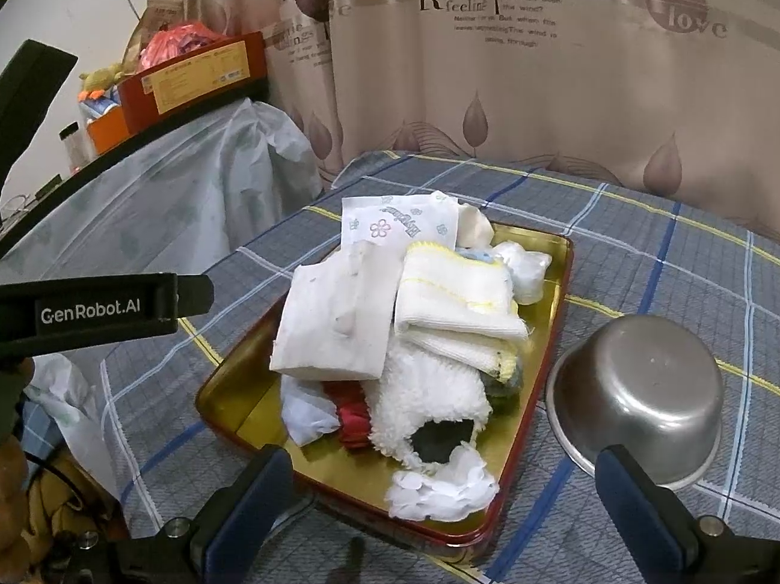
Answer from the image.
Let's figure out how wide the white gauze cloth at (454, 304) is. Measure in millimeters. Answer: approximately 70mm
